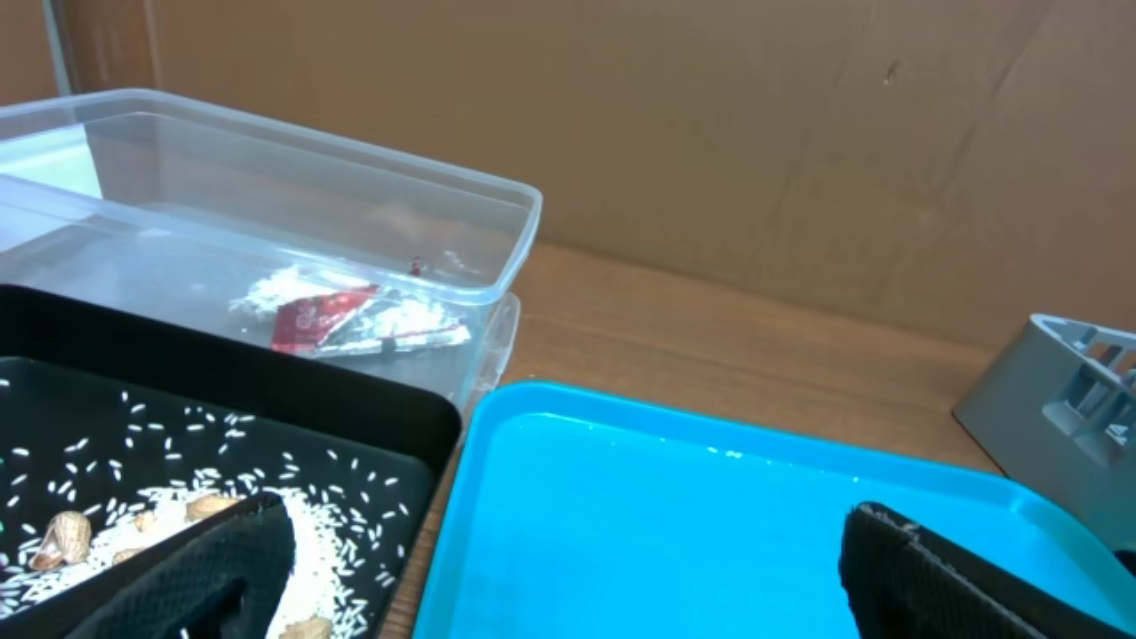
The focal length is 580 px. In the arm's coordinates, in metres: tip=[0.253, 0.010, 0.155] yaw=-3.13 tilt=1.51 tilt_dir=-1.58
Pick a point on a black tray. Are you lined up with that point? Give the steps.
Black tray: pixel (84, 352)
Where the gripper would land if lowered straight down: below the image
Offset right in the image ≈ -0.234 m
Offset up in the image ≈ 0.194 m
Image right, in the arm's axes = (cos(yaw), sin(yaw)) = (cos(-3.13), sin(-3.13)) = (-1.000, -0.012)
Image up, in the arm's axes = (-sin(yaw), cos(yaw)) = (0.012, -1.000)
Move = offset right × image right + offset up × image up = -0.234 × (-1.000, -0.012) + 0.194 × (0.012, -1.000) = (0.236, -0.191) m
Goal = tip + move = (0.253, 0.010) + (0.236, -0.191) = (0.489, -0.181) m
Distance to move = √(0.236² + (-0.191)²) = 0.304 m
Lined up (within 0.02 m)? 0.304 ≥ 0.02, so no
